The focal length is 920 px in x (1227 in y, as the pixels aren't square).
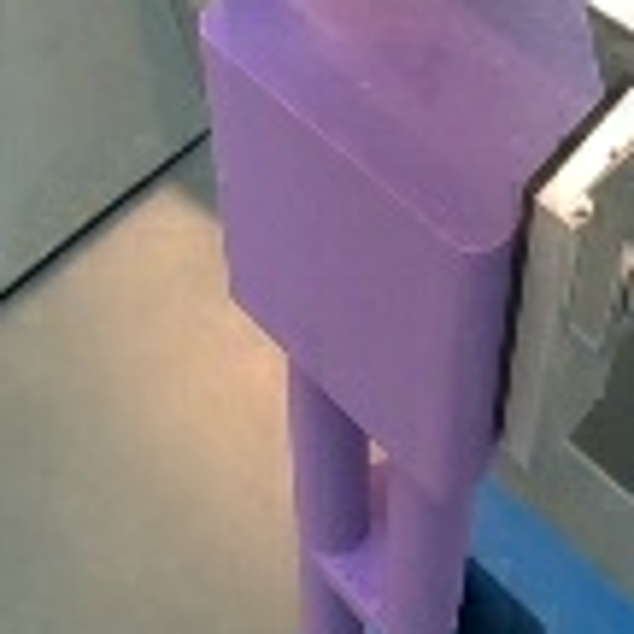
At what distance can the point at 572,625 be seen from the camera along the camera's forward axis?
0.353 m

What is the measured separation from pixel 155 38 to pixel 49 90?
0.240 ft

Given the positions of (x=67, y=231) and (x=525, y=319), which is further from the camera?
(x=67, y=231)

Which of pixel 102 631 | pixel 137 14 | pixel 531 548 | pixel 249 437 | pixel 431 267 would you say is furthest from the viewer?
pixel 137 14

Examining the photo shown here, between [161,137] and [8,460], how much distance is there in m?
0.190

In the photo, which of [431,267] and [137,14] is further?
[137,14]

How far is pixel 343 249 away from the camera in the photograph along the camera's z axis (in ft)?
0.427

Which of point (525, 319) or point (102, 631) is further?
point (102, 631)

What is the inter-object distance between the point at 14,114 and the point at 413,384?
1.496 ft

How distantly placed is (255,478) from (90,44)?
9.23 inches

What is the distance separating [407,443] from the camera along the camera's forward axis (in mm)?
138

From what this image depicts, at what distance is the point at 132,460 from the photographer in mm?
463

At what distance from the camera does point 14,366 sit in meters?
0.500

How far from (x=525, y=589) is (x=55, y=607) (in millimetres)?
214

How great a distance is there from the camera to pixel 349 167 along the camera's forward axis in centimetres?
12.2

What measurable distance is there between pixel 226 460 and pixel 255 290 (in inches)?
12.45

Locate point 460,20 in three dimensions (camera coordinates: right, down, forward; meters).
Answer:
(0.021, -0.032, 0.135)

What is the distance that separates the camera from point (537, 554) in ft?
1.221

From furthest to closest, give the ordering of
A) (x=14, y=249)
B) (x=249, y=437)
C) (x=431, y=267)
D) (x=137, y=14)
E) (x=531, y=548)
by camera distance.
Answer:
(x=137, y=14) > (x=14, y=249) > (x=249, y=437) > (x=531, y=548) > (x=431, y=267)

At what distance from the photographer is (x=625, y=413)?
42.9 centimetres

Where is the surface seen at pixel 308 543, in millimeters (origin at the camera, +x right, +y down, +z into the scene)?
(-2, 37, 194)

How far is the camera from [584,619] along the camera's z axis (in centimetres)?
35.5

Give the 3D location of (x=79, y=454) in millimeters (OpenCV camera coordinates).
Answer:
(-120, 53, 467)
